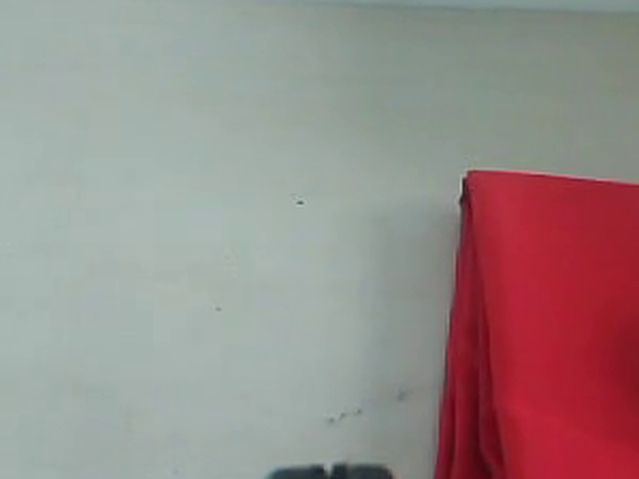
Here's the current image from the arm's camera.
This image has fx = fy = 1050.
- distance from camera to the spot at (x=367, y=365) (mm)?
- 386 mm
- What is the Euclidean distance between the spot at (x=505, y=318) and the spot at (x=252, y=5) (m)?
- 0.338 m
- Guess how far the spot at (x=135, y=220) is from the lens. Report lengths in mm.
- 457 mm
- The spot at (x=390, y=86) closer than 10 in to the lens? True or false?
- False
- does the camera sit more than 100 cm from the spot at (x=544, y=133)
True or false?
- False
